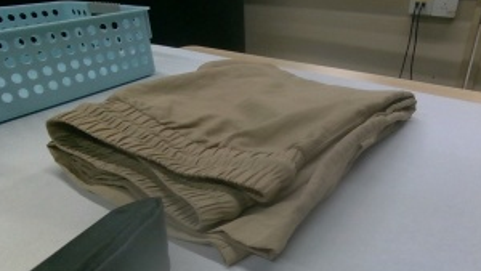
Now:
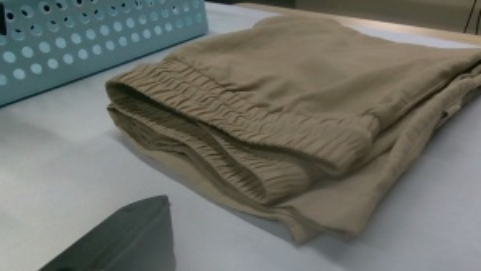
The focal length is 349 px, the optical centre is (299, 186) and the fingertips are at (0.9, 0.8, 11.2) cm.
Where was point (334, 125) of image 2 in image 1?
[262, 158]
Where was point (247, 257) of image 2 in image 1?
out of view
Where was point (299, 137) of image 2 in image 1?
[230, 169]
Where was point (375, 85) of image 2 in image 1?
[303, 123]
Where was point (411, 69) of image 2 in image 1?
[334, 109]
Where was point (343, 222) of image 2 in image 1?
[266, 241]
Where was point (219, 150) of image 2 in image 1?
[158, 183]
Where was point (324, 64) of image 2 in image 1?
[260, 104]
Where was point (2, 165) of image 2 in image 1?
out of view
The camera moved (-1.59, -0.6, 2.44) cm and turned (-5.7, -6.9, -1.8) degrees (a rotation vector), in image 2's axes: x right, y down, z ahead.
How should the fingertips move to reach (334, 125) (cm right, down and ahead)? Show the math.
Same point in image 1: (262, 158)
Lens distortion: small
With the camera's turn undone = (262, 158) rotated by (5.7, 6.9, 1.8) degrees = (305, 122)
Parallax in x = 305 - 334 = -29 px
Pixels from centre = 305 - 299 = 6 px
Depth = (focal length · move right - pixels from centre · move ahead) / parallax = (349 · (-1.59) - 6 · 2.44) / (-29) = (-554.91 - 14.64) / (-29) = -569.55 / (-29) = 19.6 cm
Right of the camera = (x - centre x) · depth / focal length = (334 - 299) · 19.6 / 349 = 2.0 cm
Down from the camera = (y - centre y) · depth / focal length = (125 - 186) · 19.6 / 349 = -3.4 cm
Offset = (right, down, depth) - fingertips = (2.0, -3.4, 19.6) - (0.9, 0.8, 11.2) = (1.1, -4.2, 8.4) cm
Between the fingers? no
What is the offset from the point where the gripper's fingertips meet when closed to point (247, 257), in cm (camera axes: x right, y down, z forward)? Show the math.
Same point in image 1: out of view, so can't triangulate
Depth by eye ≈ 17.5 cm
Right of the camera = (x - centre x) · depth / focal length = (247 - 299) · 17.5 / 349 = -2.6 cm
Down from the camera = (y - centre y) · depth / focal length = (257 - 186) · 17.5 / 349 = 3.6 cm
Offset = (right, down, depth) - fingertips = (-2.6, 3.6, 17.5) - (0.9, 0.8, 11.2) = (-3.5, 2.8, 6.3) cm
Between the fingers? no
